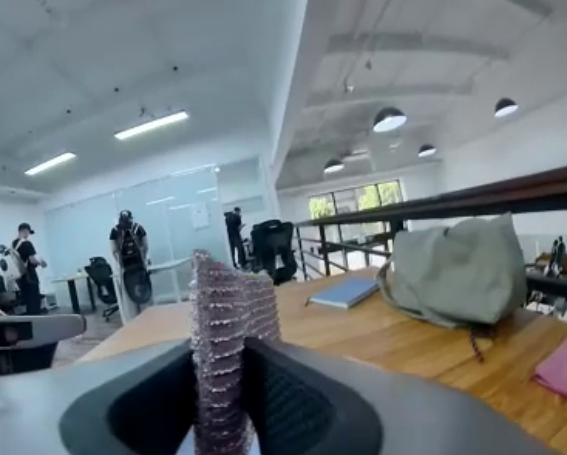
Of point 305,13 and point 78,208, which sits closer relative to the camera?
point 305,13

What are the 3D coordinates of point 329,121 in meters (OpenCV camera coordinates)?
(1.091, -2.319, 5.011)

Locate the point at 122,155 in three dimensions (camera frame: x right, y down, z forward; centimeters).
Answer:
(-293.8, -137.8, 355.5)

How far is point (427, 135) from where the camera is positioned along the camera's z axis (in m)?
5.53

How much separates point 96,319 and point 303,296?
12.237ft

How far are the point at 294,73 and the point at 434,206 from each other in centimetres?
149.5

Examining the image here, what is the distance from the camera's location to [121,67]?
2287 mm

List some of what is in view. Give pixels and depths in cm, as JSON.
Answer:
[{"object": "scrubber", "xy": [221, 369], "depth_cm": 8.1}]

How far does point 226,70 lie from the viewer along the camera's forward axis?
303.8cm

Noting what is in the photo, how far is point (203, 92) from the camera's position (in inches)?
131.81

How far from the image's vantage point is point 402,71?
12.054 feet

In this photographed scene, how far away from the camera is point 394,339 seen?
0.41 metres

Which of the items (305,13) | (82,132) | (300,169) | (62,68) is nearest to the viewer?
(305,13)

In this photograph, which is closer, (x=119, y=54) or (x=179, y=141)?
(x=119, y=54)

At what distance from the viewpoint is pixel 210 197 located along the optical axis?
12.325 feet

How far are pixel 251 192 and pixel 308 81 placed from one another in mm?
2608

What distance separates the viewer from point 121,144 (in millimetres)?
3514

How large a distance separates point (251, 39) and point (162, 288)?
368.0 cm
